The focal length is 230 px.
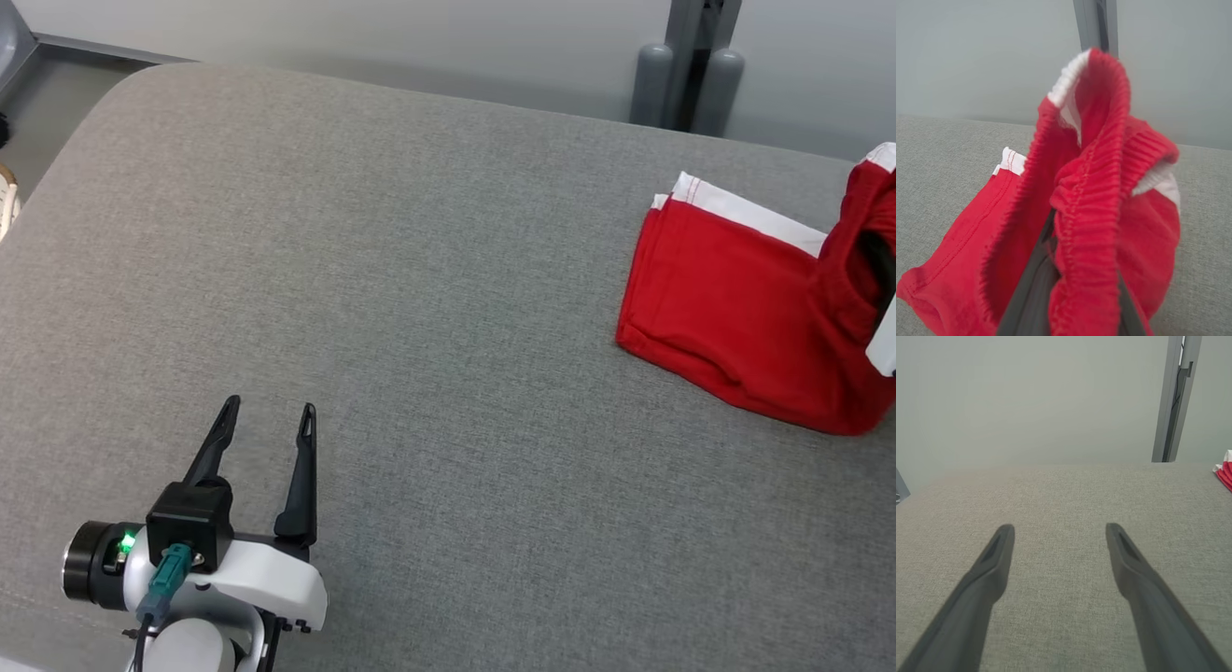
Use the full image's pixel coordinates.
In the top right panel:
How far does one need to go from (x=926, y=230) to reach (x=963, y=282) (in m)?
0.078

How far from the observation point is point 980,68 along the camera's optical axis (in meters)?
0.599

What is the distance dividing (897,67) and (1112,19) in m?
0.700

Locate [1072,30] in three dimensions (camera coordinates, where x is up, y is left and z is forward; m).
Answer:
(0.249, -0.017, 0.433)

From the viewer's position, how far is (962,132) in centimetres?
34.1

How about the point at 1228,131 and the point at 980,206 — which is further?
the point at 1228,131

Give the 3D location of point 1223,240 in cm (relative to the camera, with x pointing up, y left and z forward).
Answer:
(-4.9, -10.9, 15.0)

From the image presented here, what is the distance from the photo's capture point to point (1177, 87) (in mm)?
428

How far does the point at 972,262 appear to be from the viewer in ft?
0.583

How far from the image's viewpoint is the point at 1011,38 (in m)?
0.500

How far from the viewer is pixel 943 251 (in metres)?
0.192

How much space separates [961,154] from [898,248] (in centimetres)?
12.9

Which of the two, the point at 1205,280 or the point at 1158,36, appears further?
the point at 1158,36

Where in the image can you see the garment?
(1088,200)

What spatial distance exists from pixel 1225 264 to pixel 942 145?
13.60 inches

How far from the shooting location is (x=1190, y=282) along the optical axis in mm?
136

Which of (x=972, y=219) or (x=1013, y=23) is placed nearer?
(x=972, y=219)

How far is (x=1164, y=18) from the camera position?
0.363 metres
